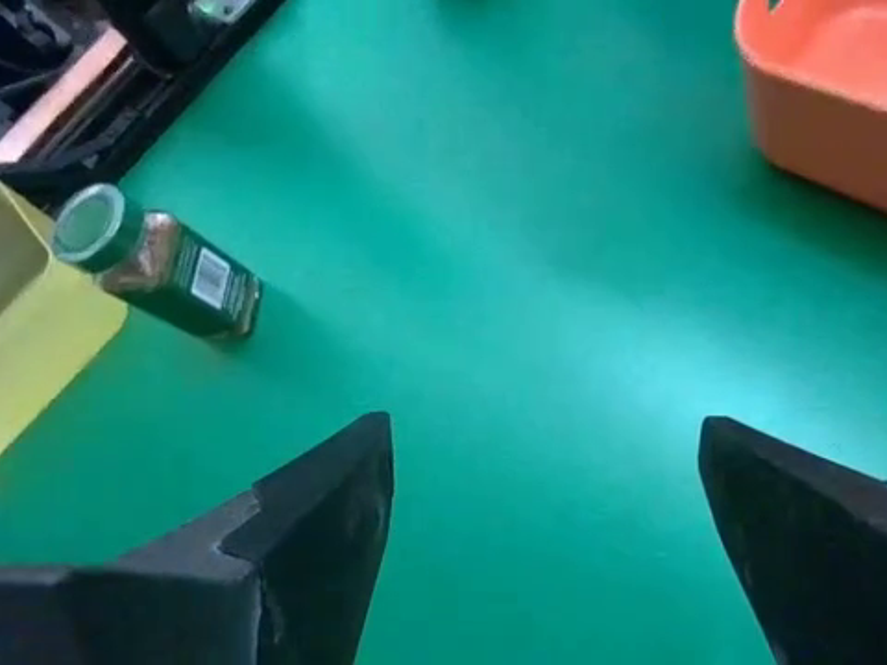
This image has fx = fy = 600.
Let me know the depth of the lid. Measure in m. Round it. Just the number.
0.29
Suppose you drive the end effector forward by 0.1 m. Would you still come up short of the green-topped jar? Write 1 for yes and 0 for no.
1
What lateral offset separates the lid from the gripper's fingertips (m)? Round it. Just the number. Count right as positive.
-0.20
